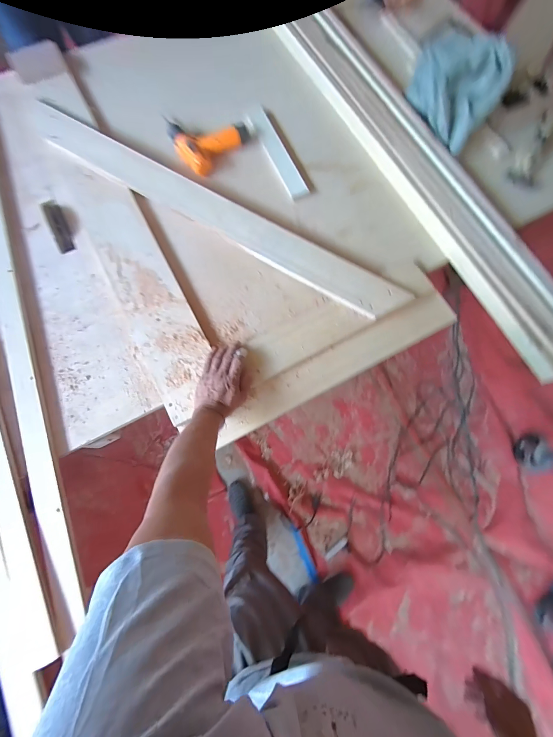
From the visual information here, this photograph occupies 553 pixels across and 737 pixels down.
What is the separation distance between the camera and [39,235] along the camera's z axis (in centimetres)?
79.7

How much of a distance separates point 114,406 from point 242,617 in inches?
19.90

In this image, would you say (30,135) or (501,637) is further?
(501,637)

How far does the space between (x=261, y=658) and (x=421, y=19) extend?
181.7 cm

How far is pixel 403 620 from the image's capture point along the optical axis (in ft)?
4.058

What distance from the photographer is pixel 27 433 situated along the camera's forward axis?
65.6 cm

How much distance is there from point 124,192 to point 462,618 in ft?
6.296

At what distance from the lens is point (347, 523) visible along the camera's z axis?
1.324m

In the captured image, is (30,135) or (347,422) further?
(347,422)

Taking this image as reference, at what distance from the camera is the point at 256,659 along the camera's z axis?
48.6 centimetres

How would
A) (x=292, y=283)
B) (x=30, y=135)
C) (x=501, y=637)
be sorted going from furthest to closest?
1. (x=501, y=637)
2. (x=30, y=135)
3. (x=292, y=283)

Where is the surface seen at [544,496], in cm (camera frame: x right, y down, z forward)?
(116.5, 55.8, 131.8)

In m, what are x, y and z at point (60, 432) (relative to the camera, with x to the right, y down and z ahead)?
(-0.482, 0.143, 0.676)

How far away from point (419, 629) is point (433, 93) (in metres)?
1.847

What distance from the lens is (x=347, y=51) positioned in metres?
0.881

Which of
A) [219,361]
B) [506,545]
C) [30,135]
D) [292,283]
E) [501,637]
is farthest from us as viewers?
[506,545]

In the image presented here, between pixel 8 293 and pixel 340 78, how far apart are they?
3.516 ft

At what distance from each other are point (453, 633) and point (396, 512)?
471mm

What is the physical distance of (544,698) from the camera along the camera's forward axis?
3.725 feet

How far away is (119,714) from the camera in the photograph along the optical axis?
0.150 metres

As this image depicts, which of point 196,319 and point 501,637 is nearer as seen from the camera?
point 196,319

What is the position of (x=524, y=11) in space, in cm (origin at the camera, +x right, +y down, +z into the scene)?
(138.2, -199.0, 168.8)

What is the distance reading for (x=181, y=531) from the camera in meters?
0.335
